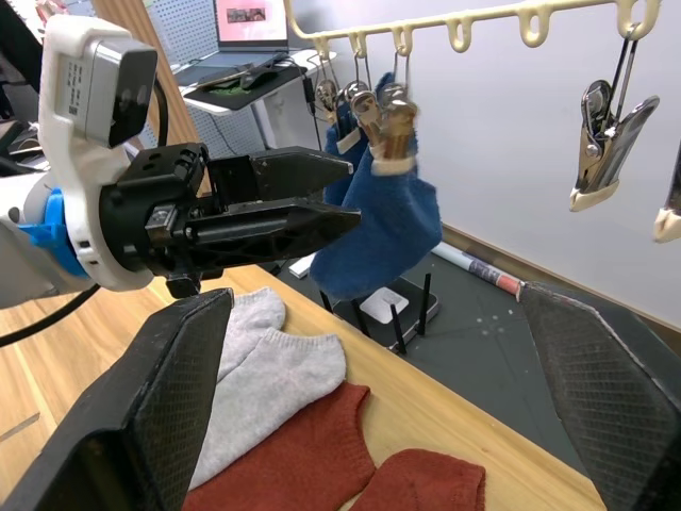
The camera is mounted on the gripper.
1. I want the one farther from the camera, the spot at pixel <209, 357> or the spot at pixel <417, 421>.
The spot at pixel <417, 421> is the more distant one.
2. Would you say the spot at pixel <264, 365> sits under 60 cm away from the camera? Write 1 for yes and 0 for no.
1
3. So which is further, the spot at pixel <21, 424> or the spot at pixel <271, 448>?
Probably the spot at pixel <21, 424>.
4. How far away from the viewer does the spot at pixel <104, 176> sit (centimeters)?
Estimated at 18.6 cm.
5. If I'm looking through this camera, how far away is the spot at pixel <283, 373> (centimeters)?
Roughly 36.8 cm from the viewpoint.
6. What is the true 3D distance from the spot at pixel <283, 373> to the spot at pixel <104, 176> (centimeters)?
That's roughly 23.7 cm.
